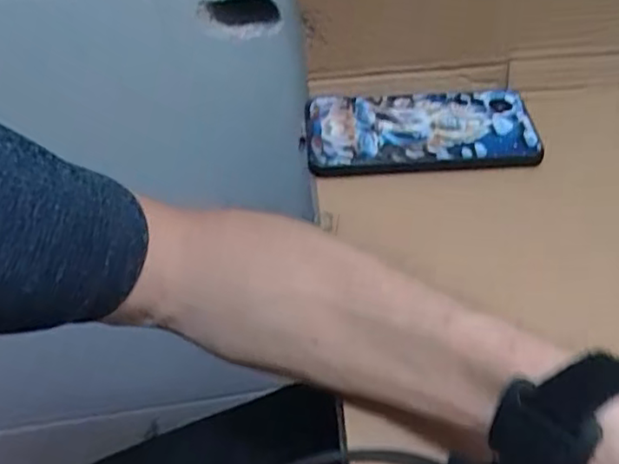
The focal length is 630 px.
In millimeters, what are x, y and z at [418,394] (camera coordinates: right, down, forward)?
(46, 68, 261)

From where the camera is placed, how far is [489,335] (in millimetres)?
241

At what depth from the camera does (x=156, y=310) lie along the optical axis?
354mm

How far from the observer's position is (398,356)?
0.268m

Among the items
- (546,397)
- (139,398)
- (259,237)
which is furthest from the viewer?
(139,398)

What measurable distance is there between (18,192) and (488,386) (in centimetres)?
21.4

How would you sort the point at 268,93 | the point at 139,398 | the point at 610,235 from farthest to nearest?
the point at 139,398
the point at 268,93
the point at 610,235

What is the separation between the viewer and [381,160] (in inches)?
16.26

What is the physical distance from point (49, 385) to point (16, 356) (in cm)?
5.7

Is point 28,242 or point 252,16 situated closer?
point 28,242

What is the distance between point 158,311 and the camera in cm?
35.4

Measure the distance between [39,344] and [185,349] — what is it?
197 mm

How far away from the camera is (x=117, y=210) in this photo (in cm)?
33.1

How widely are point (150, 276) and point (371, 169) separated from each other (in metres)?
0.155

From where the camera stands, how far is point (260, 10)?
501 mm

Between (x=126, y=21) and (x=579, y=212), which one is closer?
(x=579, y=212)

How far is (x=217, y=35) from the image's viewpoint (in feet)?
1.664

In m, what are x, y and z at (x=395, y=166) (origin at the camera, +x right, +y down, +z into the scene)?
(0.058, -0.044, 0.417)

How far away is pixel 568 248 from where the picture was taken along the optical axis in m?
0.415

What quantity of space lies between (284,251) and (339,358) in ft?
0.226

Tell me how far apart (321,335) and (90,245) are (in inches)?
4.60

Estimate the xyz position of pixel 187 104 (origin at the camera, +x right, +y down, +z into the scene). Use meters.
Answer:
(-0.097, -0.105, 0.534)
